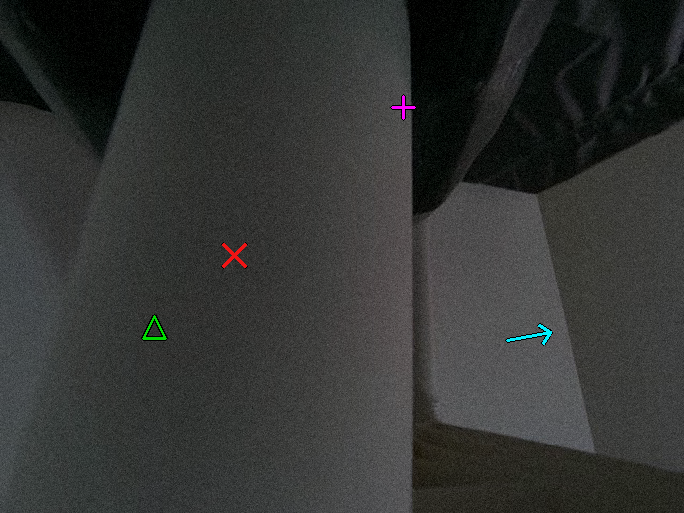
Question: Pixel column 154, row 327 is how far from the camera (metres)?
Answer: 0.052 meters

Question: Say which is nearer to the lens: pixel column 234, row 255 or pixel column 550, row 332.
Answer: Pixel column 234, row 255

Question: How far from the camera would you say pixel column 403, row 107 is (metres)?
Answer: 0.060 meters

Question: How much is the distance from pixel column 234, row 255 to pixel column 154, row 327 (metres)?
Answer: 0.013 meters

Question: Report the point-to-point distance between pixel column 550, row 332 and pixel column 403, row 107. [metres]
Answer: 0.852 meters

